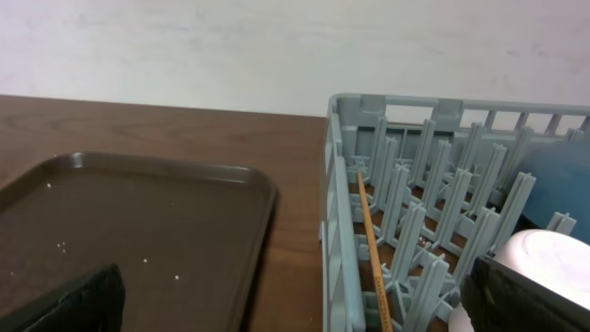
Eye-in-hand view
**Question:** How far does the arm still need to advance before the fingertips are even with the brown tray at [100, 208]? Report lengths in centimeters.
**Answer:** 25.1

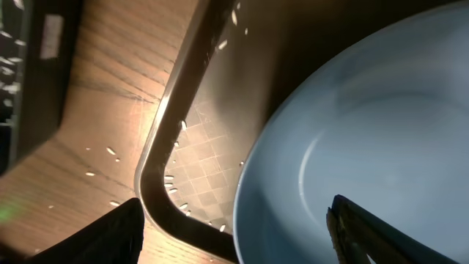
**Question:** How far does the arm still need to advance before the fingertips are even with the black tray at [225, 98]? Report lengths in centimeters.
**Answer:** 7.4

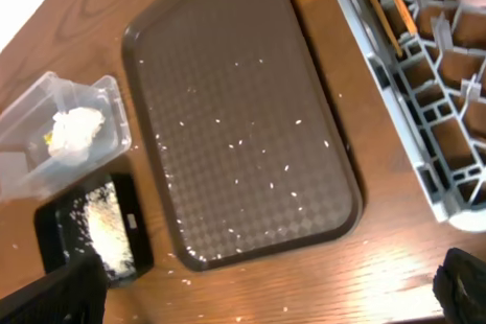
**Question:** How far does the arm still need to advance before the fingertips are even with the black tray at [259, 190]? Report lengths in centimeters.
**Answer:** 31.2

